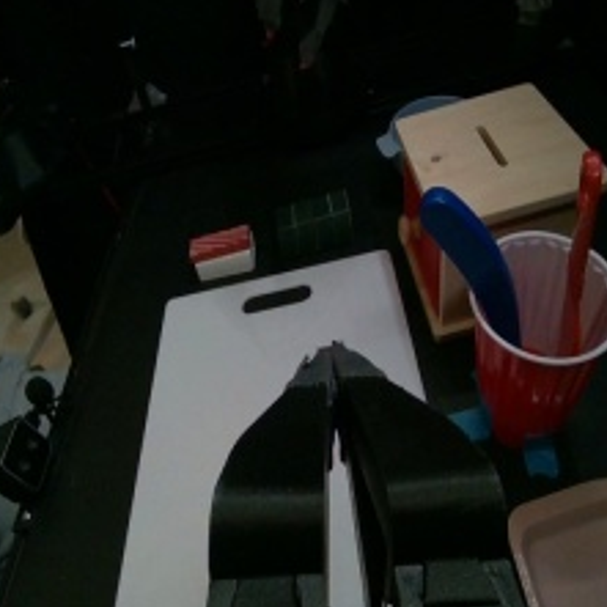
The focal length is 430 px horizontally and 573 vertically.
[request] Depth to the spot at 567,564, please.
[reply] It's about 0.291 m away.
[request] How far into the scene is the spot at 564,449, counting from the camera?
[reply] Looks like 0.338 m.
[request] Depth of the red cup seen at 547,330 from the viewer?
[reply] I'd estimate 0.343 m.
